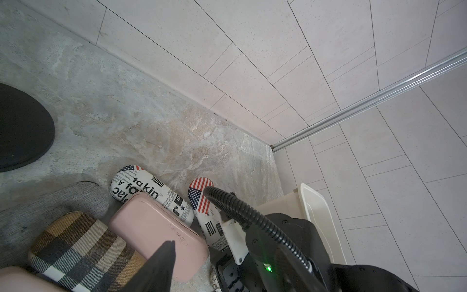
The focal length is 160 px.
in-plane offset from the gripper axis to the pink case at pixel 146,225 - 12.0 cm left, 11.2 cm down
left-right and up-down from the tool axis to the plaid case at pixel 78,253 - 16.0 cm left, 8.1 cm down
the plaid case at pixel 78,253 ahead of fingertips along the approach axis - 4.8 cm
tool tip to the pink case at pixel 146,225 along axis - 11.0 cm
